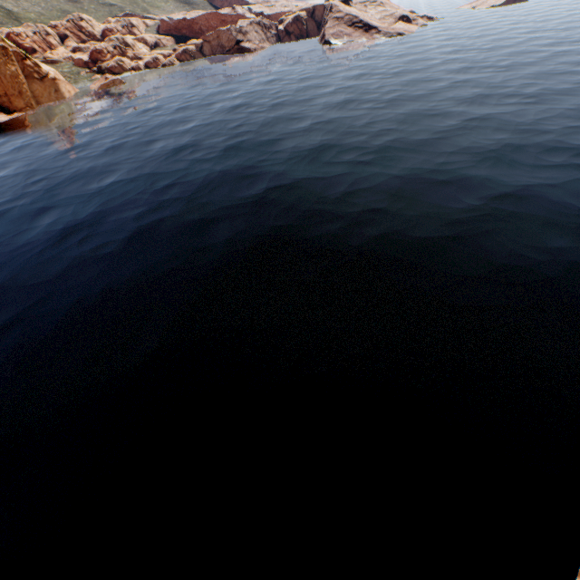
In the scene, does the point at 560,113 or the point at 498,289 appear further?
the point at 560,113

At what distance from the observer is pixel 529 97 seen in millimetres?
41250

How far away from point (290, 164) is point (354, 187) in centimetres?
934

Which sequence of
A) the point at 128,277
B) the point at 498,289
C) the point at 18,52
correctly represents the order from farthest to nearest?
the point at 18,52 → the point at 128,277 → the point at 498,289

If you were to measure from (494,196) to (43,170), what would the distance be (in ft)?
180

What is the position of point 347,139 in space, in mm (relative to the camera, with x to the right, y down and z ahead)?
(7386, -19365, 37219)

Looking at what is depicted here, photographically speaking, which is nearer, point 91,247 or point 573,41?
point 91,247

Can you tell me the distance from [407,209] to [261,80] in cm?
6418

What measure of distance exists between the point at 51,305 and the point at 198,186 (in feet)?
59.9

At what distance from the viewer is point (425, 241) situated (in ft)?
70.4

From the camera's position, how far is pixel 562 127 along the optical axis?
1299 inches

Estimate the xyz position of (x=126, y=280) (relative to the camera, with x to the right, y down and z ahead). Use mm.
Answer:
(-12304, -716, 21812)

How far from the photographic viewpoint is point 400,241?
21.7 meters

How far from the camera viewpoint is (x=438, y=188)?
26.6 metres

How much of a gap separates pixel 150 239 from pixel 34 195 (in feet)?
71.5

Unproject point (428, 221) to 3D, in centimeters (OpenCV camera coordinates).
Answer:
(1104, -546, 2316)

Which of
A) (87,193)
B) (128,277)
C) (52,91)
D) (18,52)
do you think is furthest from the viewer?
(52,91)

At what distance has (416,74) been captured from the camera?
57.4 meters

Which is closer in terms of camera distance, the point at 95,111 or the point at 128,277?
the point at 128,277

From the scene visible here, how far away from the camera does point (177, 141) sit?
4338 cm

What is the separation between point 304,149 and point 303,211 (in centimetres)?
1441

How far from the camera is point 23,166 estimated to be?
4269 cm

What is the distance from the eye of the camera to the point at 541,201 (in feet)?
76.8
